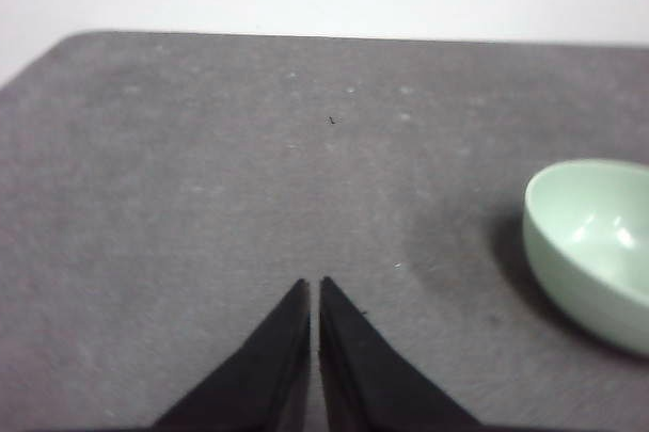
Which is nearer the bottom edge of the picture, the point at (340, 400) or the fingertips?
The point at (340, 400).

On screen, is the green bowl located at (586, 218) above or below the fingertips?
Above.

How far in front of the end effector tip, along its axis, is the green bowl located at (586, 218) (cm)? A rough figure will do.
~18cm.

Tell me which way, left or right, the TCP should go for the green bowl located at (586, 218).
Right.

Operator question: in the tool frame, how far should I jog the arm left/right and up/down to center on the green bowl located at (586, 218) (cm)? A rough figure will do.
18cm right, 7cm down.

